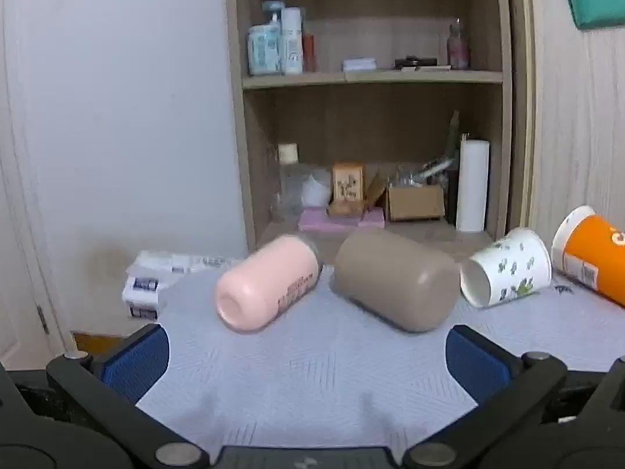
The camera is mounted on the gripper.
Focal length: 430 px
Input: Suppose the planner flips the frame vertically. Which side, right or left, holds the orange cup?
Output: right
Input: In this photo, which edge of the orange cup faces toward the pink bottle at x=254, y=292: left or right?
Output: left
